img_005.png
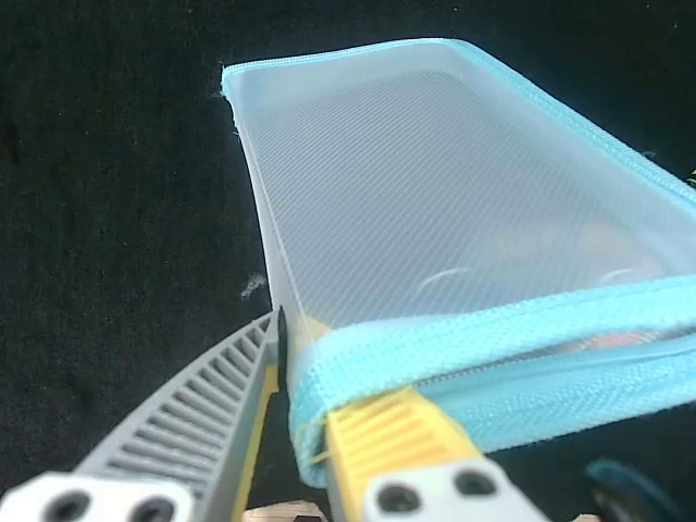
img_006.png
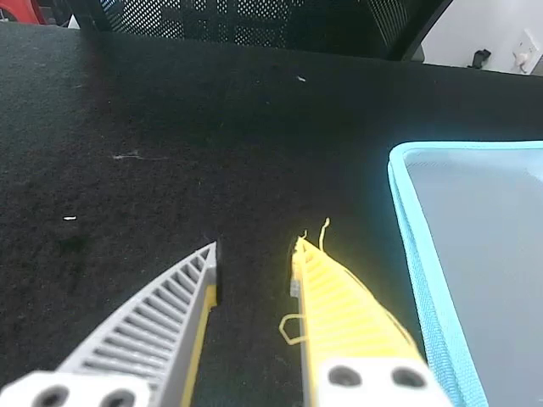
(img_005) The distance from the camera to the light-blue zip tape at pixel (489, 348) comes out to 109 millimeters.
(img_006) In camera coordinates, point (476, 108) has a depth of 352 millimeters.
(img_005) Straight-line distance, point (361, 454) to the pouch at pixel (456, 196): 152 millimeters.
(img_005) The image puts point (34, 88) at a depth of 255 millimeters.
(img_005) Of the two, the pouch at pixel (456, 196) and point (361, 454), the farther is the pouch at pixel (456, 196).
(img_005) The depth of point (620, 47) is 272 millimeters.
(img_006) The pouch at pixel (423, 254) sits 207 millimeters from the camera.
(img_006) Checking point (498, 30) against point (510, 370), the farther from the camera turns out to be point (498, 30).
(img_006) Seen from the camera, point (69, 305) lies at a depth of 218 millimeters.
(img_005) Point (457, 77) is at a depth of 255 millimeters.
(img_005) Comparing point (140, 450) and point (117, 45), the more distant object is point (117, 45).
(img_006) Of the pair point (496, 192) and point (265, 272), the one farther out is point (496, 192).
